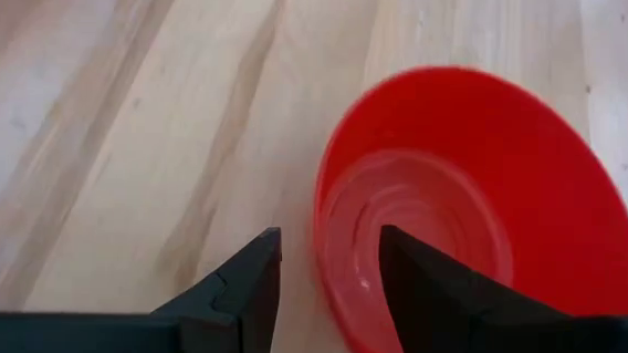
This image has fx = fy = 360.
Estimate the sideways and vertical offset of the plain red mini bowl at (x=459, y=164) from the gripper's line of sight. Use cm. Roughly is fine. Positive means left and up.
[-6, 1]
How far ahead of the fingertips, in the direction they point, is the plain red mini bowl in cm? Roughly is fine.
5
